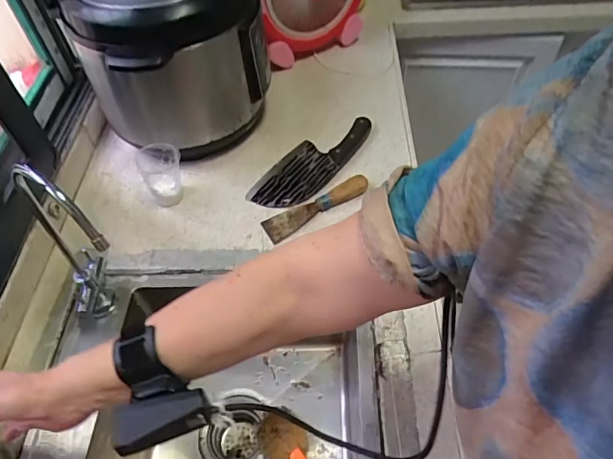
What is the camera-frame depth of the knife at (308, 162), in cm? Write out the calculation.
Opposite edges: (262, 206), (366, 117)
Actual size across the line of sight ≈ 22.7 cm
Apparent size = √((366 − 262)² + (206 − 117)²) = 137 px
Focal length ≈ 470 px
Distance = focal length × actual size ÷ apparent size = 470 × 22.7 ÷ 137 = 77.9 cm
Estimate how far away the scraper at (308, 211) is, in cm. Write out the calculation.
Opposite edges: (266, 234), (368, 182)
Actual size across the line of sight ≈ 17.3 cm
Apparent size = √((368 − 266)² + (234 − 182)²) = 114 px
Distance = focal length × actual size ÷ apparent size = 470 × 17.3 ÷ 114 = 71.3 cm
